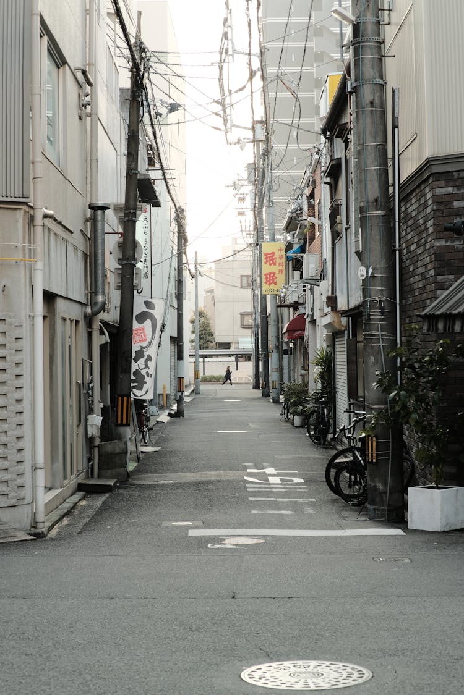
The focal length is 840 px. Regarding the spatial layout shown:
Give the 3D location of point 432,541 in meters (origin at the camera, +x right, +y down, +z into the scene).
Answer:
(2.32, 2.26, 9.73)

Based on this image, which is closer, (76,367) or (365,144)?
(365,144)

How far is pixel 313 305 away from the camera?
30.2 meters

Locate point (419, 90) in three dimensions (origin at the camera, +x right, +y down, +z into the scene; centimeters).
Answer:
(256, -352, 1145)

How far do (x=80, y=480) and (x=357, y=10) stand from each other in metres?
8.71

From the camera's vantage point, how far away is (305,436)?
2469 centimetres

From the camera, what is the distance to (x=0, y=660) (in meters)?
5.34

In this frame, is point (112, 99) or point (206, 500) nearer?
point (206, 500)

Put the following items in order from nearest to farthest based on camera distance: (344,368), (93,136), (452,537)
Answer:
(452,537)
(93,136)
(344,368)

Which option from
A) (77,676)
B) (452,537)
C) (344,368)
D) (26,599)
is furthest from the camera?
(344,368)

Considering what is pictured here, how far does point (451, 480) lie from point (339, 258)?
1060 cm

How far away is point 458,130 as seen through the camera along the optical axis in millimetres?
10969

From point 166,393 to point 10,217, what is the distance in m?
28.8

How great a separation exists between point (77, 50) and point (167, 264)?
2792 centimetres

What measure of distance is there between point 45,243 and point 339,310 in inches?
390

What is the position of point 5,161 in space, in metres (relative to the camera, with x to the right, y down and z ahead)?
(-2.78, -2.28, 10.26)

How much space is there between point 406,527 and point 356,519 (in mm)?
931

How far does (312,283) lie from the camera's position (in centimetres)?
2631

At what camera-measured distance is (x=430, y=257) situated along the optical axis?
11273 millimetres

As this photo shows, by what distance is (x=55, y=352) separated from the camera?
1266cm

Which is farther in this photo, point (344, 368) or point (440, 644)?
point (344, 368)

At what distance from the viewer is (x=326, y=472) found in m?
13.0

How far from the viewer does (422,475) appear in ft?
38.9
